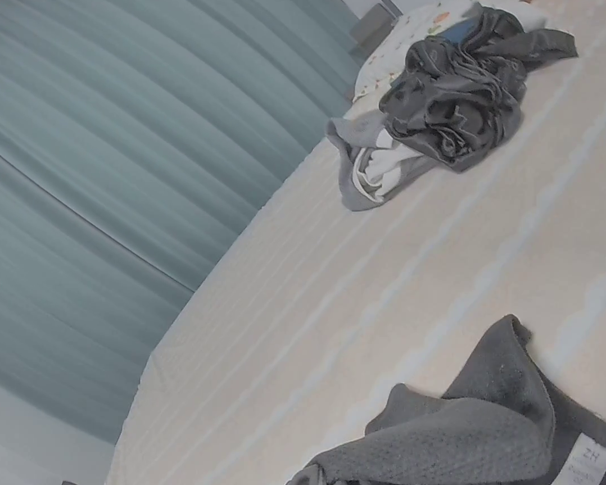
The camera is separated from pixel x=346, y=166 by 17 inches.
Relative to the camera, pixel x=150, y=117 sits at a depth of 53 inches.
The camera is separated from pixel x=542, y=103 by 11 inches.
The image puts pixel x=425, y=335 at a depth of 8 inches.
Relative to the camera, pixel x=249, y=78 sits at a depth of 55 inches.
